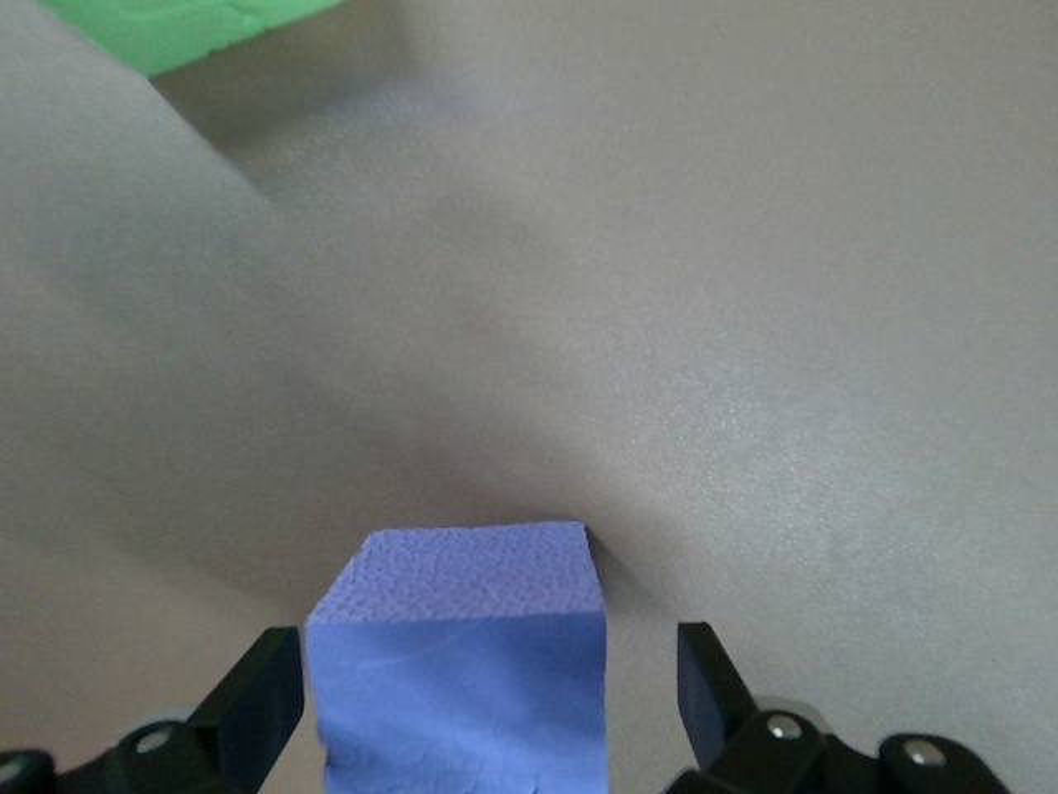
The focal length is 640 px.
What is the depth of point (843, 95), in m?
0.169
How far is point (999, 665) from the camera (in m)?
0.185
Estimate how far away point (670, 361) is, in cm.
17.6
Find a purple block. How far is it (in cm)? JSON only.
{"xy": [457, 640], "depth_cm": 12.3}
